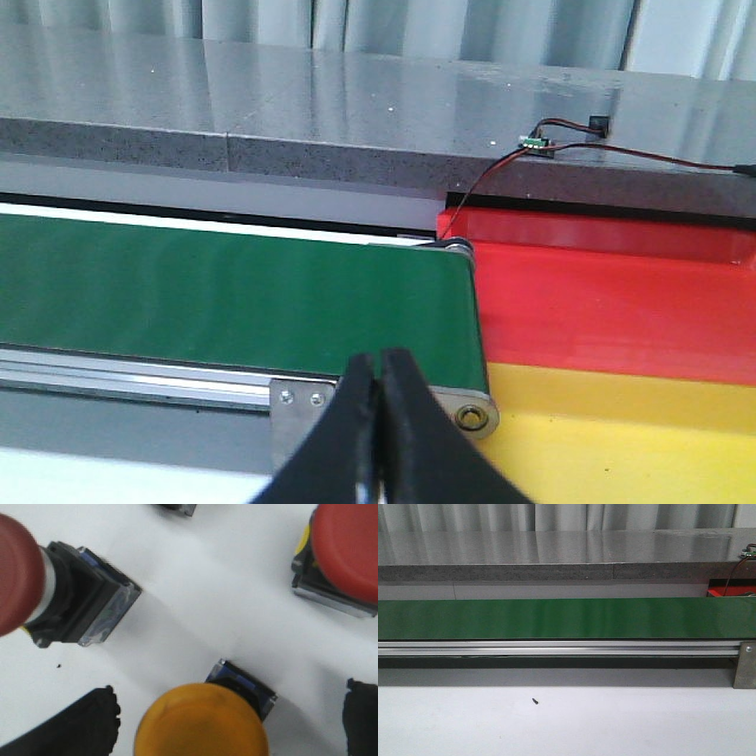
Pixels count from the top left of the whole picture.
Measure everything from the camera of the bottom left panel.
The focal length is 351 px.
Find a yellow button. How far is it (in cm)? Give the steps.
Position in the image: (202, 751)
Opposite edges: (137, 730), (268, 747)
Size in the image = sqrt((268 - 137)^2 + (747 - 730)^2) = 132 px
Real size ≈ 3.7 cm
Depth = focal length * real size / size in the image = 351 * 3.7 / 132 = 9.8 cm
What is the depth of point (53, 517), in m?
0.182
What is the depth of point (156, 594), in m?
0.175
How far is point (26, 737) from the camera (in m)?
0.077
